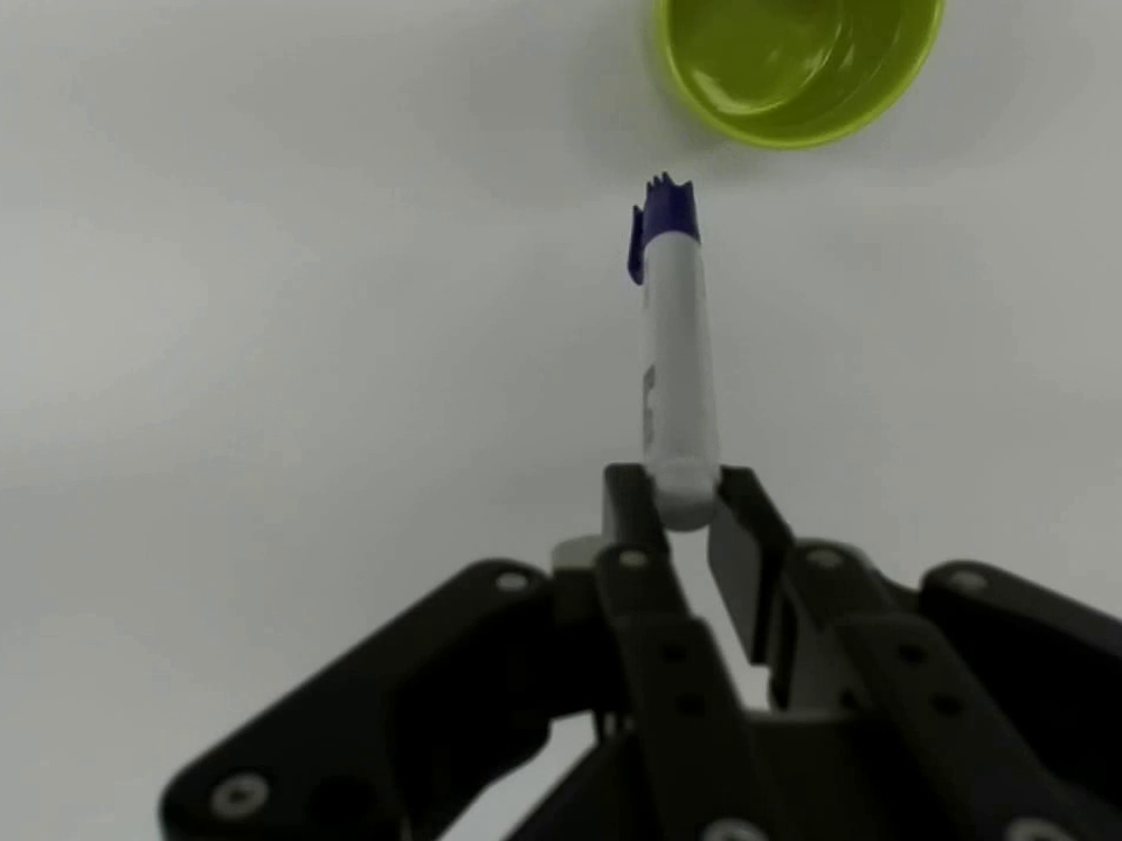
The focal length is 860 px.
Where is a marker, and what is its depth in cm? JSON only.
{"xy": [679, 422], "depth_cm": 17.1}
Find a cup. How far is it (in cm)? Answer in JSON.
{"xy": [788, 68], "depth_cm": 34.1}
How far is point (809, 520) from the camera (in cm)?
43.4
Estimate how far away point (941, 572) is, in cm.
12.3
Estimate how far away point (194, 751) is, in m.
0.517
